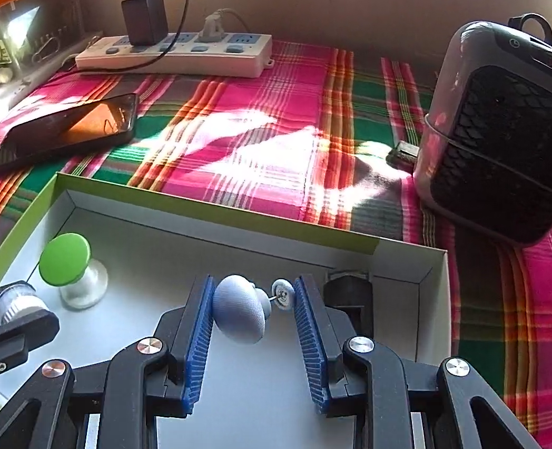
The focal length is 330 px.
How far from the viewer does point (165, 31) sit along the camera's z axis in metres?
0.336

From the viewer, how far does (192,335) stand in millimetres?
85

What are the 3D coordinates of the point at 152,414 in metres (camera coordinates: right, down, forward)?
(-0.028, 0.045, 0.063)

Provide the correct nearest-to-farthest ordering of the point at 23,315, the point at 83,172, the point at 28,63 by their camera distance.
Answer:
the point at 23,315, the point at 83,172, the point at 28,63

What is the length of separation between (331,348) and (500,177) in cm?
15.2

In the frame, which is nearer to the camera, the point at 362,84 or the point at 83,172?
the point at 83,172

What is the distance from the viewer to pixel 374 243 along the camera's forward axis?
156mm

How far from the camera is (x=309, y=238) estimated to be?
0.540 feet

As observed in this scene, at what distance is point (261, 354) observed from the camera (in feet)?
0.498

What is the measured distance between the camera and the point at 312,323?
93 millimetres

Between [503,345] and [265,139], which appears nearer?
[503,345]

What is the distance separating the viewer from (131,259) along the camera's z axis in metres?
0.180

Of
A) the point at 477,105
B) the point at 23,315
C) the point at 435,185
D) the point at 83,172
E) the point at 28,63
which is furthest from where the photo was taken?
the point at 28,63

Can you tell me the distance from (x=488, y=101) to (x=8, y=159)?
1.224 ft

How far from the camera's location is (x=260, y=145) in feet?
0.808

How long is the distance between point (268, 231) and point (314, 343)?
0.292 feet

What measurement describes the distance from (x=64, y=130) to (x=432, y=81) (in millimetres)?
413

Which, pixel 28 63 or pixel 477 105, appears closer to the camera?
pixel 477 105

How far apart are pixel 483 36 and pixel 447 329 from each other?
0.145 meters

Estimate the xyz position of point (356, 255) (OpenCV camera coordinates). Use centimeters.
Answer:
(4.2, 1.6, 16.7)

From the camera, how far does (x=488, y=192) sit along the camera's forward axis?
16.7 centimetres

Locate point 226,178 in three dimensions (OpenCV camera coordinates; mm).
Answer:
(-35, -32, 224)

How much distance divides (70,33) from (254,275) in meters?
0.549
